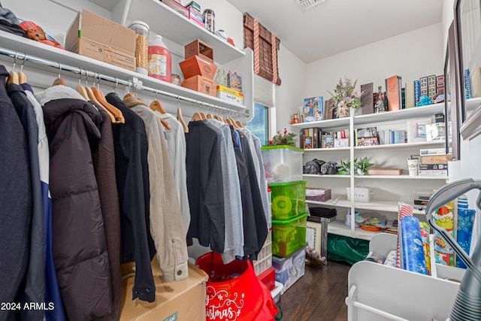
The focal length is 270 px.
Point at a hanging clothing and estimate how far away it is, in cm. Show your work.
Pixel: (134, 198)
Endpoints: (113, 92), (145, 300)
Span in the image = sqrt((145 - 113)**2 + (300 - 92)**2) = 210 px
Real span ~ 90.5 cm
Depth = focal length * real span / span in the image = 270 * 90.5 / 210 = 116.4 cm
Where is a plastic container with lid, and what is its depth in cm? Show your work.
Pixel: (141, 45)
Endpoints: (138, 20), (143, 74)
Span in the image = sqrt((143 - 138)**2 + (74 - 20)**2) = 54 px
Real span ~ 31.4 cm
Depth = focal length * real span / span in the image = 270 * 31.4 / 54 = 157.0 cm
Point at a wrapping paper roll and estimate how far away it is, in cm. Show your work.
Pixel: (400, 216)
Endpoints: (397, 266), (405, 204)
Span in the image = sqrt((405 - 397)**2 + (266 - 204)**2) = 63 px
Real span ~ 33.2 cm
Depth = focal length * real span / span in the image = 270 * 33.2 / 63 = 142.3 cm
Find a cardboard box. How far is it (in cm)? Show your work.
Pixel: (101, 41)
Endpoints: (70, 26), (134, 55)
Span in the image = sqrt((134 - 70)**2 + (55 - 26)**2) = 70 px
Real span ~ 36.4 cm
Depth = focal length * real span / span in the image = 270 * 36.4 / 70 = 140.4 cm
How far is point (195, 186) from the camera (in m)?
1.606
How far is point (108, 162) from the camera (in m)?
1.080
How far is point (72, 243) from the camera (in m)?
0.915
